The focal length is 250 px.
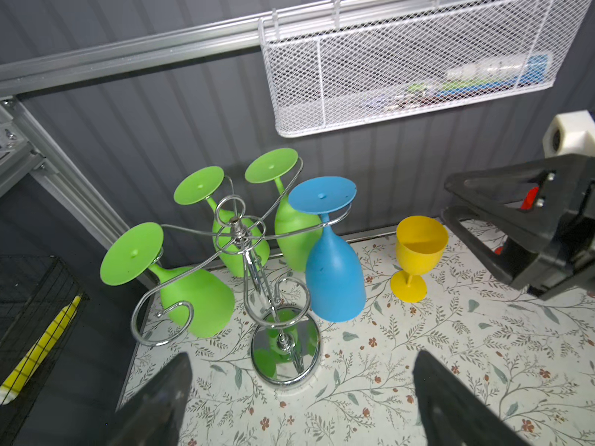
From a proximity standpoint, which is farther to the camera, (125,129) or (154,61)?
(125,129)

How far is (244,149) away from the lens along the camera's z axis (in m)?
0.505

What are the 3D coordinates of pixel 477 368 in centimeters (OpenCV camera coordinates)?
(31.7, 23.8, 43.3)

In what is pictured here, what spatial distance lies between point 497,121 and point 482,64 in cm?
22.7

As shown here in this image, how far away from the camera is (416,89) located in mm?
357

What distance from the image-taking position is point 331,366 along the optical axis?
0.474 m

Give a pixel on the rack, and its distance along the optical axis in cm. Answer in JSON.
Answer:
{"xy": [239, 231], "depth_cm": 27.9}

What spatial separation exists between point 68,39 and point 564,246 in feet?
1.978

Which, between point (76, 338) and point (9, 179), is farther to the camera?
point (76, 338)

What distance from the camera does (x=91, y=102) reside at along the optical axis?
16.57 inches

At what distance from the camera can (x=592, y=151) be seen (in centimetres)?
18.9

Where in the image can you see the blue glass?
(334, 277)

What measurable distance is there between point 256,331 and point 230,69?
1.498 ft

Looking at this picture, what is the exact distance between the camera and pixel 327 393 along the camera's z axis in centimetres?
44.6

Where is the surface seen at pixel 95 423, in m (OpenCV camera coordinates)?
(-0.384, 0.357, 0.481)

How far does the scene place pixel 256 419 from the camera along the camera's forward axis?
43.9 centimetres

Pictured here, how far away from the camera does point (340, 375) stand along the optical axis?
46.2 centimetres

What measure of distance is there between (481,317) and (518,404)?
136mm

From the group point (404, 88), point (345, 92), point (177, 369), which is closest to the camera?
point (177, 369)
